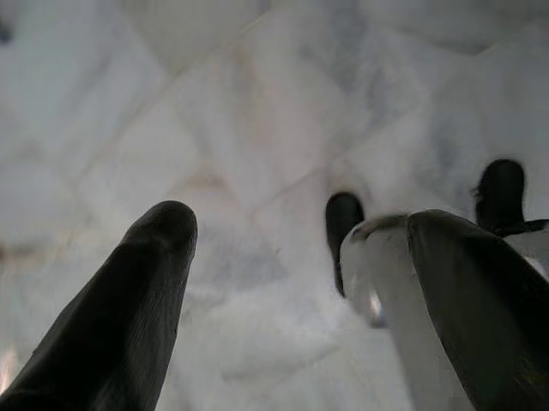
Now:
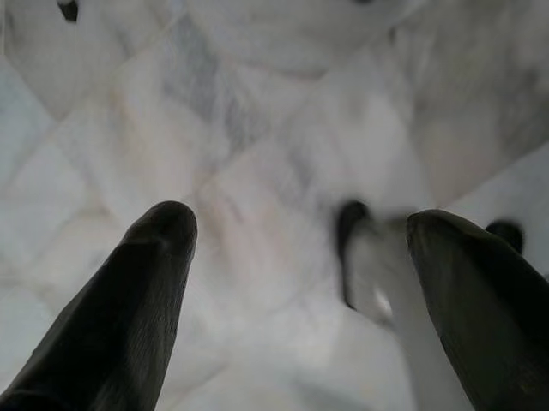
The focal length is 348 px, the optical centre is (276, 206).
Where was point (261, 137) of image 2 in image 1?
[405, 112]
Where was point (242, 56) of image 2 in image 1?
[395, 22]
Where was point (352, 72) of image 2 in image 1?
[515, 48]
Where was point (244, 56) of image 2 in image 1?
[398, 22]
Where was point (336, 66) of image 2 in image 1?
[498, 40]
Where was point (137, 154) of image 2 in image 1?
[262, 121]
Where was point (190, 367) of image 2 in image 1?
[295, 352]
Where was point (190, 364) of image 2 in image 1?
[295, 348]
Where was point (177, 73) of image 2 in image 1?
[318, 34]
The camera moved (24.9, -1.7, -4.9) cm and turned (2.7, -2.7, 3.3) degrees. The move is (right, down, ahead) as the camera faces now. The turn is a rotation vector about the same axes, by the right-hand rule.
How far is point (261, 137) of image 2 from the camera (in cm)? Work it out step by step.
Match in image 1: (405, 112)
Lens distortion: small
Corrected for the turn = (405, 112) rotated by (-2.7, 2.7, -3.3) degrees = (417, 120)
Parallax in x = 417 − 261 = 156 px
Pixels from centre = 417 − 276 = 141 px
Depth = (focal length × move right − pixels from centre × move ahead) ÷ parallax = (348 × 24.9 − 141 × (-4.9)) ÷ 156 = (8665.2 − (-690.9)) ÷ 156 = 9356.1 ÷ 156 = 60.0 cm
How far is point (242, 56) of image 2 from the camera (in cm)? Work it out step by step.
Match in image 1: (395, 22)
Lens distortion: small
Corrected for the turn = (395, 22) rotated by (-2.7, 2.7, -3.3) degrees = (400, 33)
Parallax in x = 400 − 242 = 158 px
Pixels from centre = 400 − 276 = 124 px
Depth = (focal length × move right − pixels from centre × move ahead) ÷ parallax = (348 × 24.9 − 124 × (-4.9)) ÷ 158 = (8665.2 − (-607.6)) ÷ 158 = 9272.8 ÷ 158 = 58.7 cm
